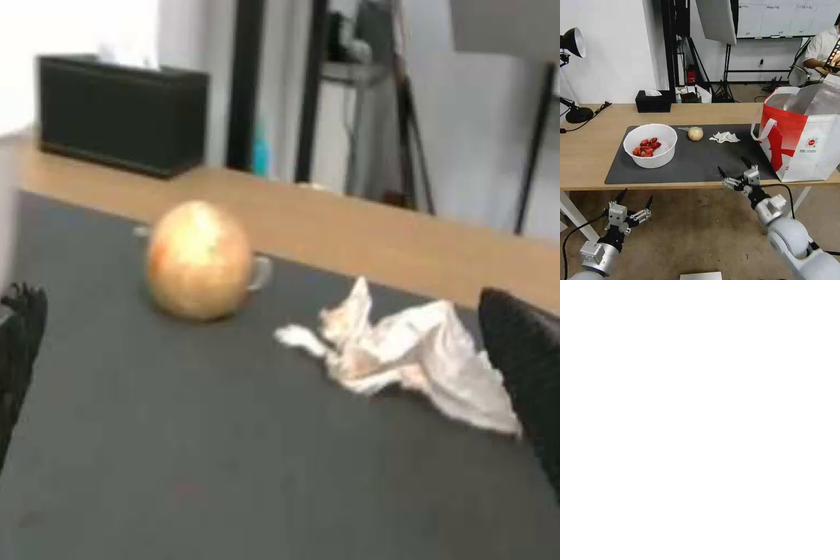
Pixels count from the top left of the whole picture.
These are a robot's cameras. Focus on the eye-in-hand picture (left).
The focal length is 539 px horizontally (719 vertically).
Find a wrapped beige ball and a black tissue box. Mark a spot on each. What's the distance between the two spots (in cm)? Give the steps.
Wrapped beige ball: at (199, 261), depth: about 36.2 cm
Black tissue box: at (124, 114), depth: about 69.3 cm
Offset in the image plane: about 19.8 cm
Depth offset = 69.3 - 36.2 = 33.1 cm
Total distance = sqrt(offset in the image plane^2 + depth offset^2) = sqrt(19.8^2 + 33.1^2) = 38.6 cm
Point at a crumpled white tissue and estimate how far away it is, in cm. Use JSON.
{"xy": [403, 352], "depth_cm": 32.8}
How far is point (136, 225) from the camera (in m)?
0.518
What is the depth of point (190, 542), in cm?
22.8
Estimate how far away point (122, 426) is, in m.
0.278
